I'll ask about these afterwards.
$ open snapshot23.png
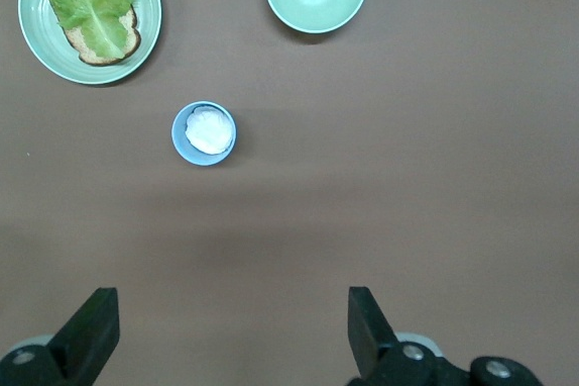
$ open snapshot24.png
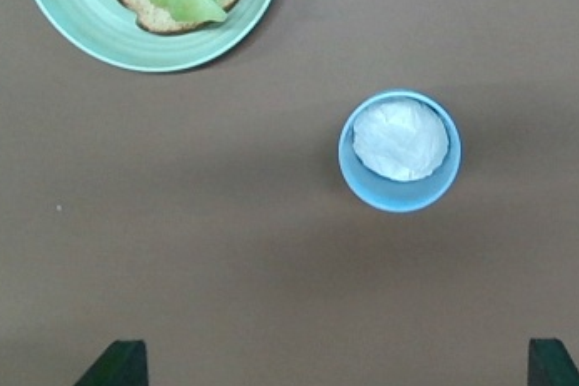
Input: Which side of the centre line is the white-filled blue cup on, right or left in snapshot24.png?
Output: right
